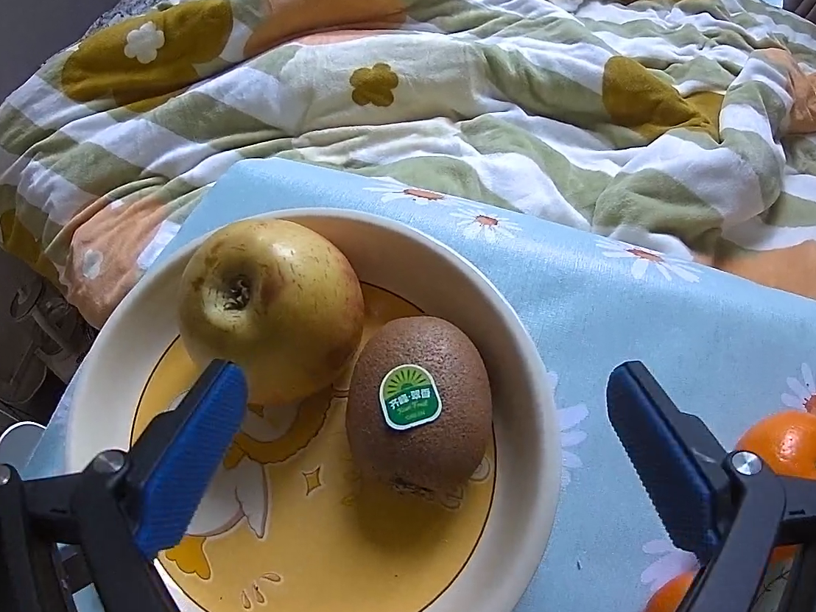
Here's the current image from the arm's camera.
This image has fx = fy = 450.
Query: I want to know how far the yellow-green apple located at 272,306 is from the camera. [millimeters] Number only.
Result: 136
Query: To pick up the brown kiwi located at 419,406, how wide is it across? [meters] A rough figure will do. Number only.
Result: 0.05
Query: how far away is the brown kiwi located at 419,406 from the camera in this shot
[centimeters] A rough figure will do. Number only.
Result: 13
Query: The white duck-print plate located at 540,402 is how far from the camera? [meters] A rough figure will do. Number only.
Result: 0.13
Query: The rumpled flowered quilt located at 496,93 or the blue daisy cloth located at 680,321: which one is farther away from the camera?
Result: rumpled flowered quilt
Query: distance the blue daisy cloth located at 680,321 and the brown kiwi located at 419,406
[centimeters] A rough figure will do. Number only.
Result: 13
